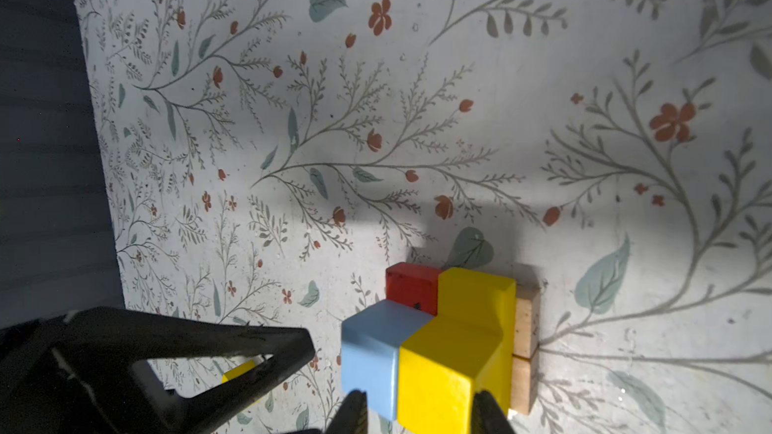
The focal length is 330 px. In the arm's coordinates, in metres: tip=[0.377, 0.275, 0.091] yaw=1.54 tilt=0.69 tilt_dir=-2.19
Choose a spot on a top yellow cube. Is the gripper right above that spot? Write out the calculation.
Top yellow cube: pixel (439, 386)
Going straight down, the gripper lands at: (448, 377)
Error right in the image ≈ -0.004 m
Error up in the image ≈ -0.005 m
Image right, in the arm's axes = (cos(yaw), sin(yaw)) = (cos(1.54), sin(1.54)) = (0.031, 1.000)
Image up, in the arm's axes = (-sin(yaw), cos(yaw)) = (-1.000, 0.031)
Move = error right · image right + error up · image up = -0.004 · (0.031, 1.000) + (-0.005) · (-1.000, 0.031) = (0.005, -0.004) m
Goal = tip + move = (0.377, 0.275) + (0.005, -0.004) = (0.382, 0.271) m
Length of the move = √(0.005² + (-0.004)²) = 0.006 m
Lined up (within 0.02 m)? 0.006 < 0.02, so yes
